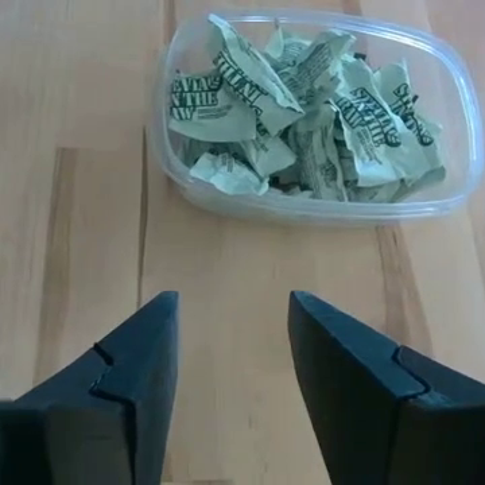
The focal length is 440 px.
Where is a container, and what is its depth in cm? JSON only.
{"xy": [391, 42], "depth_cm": 21.1}
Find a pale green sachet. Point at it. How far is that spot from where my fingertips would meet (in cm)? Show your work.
Where the fingertips would meet: pixel (245, 315), depth ≈ 10.9 cm
Pale green sachet: pixel (256, 86), depth ≈ 18.7 cm
Forward = object depth − fingertip depth = 18.7 − 10.9 = 7.8 cm
Right of the fingertips ≈ 1.2 cm
Down from the fingertips ≈ -8.4 cm
Distance = √(forward² + right² + down²) = √(7.8² + 1.2² + (-8.4)²) = 11.5 cm
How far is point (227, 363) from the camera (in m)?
0.200
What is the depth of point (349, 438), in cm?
7.7
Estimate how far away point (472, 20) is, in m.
0.278
